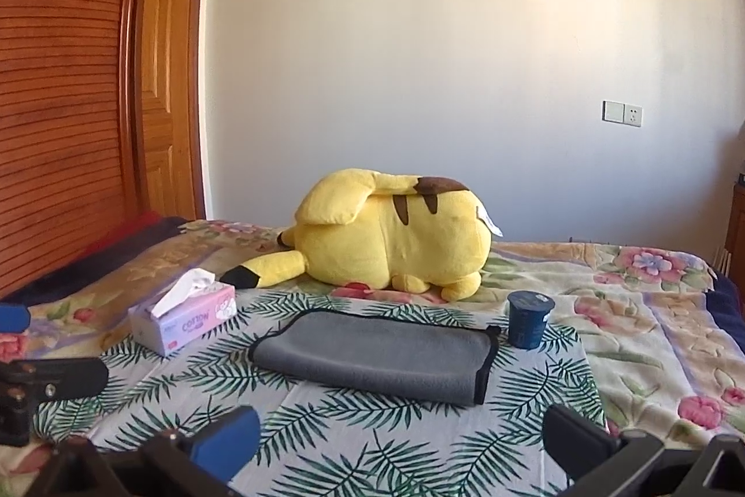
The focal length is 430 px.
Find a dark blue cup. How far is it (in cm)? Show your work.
Pixel: (531, 308)
Edges: (531, 291), (531, 349)
Size in pixels = 349 - 291 = 58 px
Physical size ≈ 8.1 cm
Depth = focal length · physical size / size in pixels = 430 · 8.1 / 58 = 60.1 cm
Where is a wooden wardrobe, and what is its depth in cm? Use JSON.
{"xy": [84, 44], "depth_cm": 64.4}
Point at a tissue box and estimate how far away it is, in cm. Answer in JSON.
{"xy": [165, 334], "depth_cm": 51.6}
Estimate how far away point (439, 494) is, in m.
0.348
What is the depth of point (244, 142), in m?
1.840
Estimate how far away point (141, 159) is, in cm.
92.7
